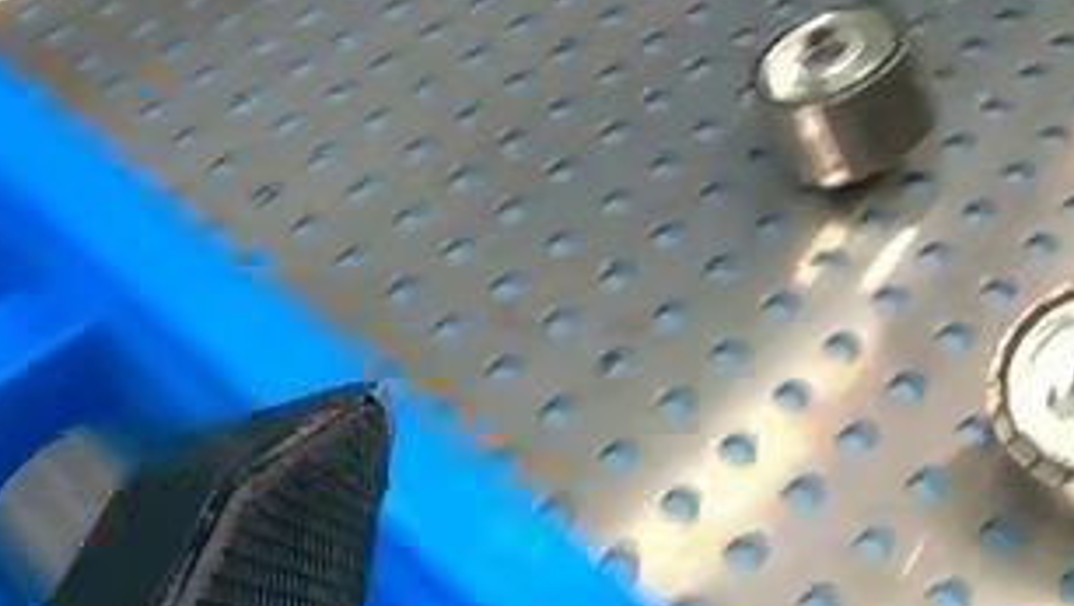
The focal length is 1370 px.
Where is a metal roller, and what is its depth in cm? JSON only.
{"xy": [844, 96], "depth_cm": 29.3}
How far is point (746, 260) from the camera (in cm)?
30.6
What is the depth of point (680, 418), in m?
0.279
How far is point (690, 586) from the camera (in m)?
0.254
